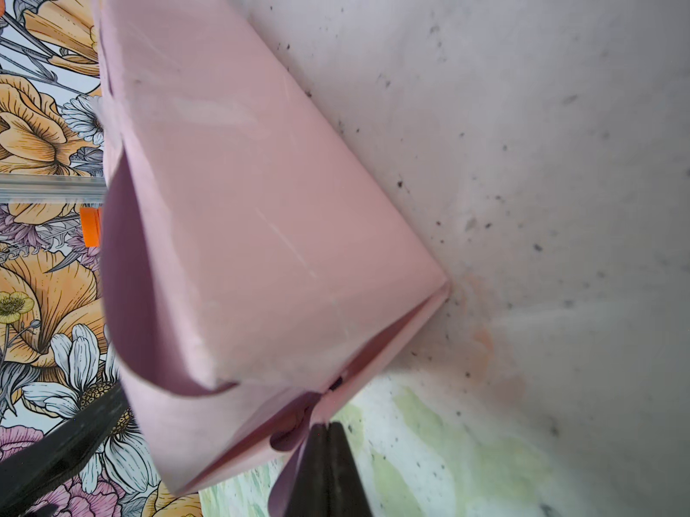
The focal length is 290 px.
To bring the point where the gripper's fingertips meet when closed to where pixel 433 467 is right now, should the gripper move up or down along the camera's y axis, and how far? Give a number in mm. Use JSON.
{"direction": "down", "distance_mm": 20}

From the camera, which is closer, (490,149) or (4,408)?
(490,149)

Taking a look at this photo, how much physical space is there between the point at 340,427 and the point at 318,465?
0.018 metres

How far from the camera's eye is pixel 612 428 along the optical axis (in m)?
0.070

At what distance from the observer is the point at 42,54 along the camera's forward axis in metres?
0.391

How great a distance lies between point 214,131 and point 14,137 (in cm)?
69.3

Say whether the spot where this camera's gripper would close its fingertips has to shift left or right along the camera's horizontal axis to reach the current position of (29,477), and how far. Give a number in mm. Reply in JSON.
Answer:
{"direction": "left", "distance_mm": 121}

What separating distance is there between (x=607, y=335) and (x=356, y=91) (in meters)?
0.108

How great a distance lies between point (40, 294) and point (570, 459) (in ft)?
2.665

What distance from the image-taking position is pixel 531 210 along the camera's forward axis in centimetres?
7.9

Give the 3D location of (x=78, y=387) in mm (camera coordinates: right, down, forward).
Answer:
(-528, 239, 525)

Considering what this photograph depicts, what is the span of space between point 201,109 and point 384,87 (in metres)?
0.064

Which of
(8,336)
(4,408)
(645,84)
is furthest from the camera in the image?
(8,336)

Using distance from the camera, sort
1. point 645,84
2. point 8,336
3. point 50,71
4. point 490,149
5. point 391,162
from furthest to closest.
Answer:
point 8,336
point 50,71
point 391,162
point 490,149
point 645,84

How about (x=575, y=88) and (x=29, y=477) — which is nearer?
(x=575, y=88)

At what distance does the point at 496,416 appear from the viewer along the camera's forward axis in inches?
3.54

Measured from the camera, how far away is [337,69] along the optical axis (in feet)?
0.415

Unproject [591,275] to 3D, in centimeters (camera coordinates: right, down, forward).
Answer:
(5.7, 0.4, 7.1)

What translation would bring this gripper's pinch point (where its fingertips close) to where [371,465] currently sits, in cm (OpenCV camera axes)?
(1.9, 3.8, 4.5)

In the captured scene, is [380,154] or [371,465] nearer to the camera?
[380,154]

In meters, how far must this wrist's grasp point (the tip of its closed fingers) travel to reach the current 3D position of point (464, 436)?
0.048

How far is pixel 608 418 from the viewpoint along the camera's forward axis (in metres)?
0.071

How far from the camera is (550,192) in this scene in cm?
7.6

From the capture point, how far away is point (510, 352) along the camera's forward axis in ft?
0.280

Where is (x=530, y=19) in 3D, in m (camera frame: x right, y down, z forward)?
(0.044, -0.054, 0.076)

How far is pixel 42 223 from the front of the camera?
575 millimetres
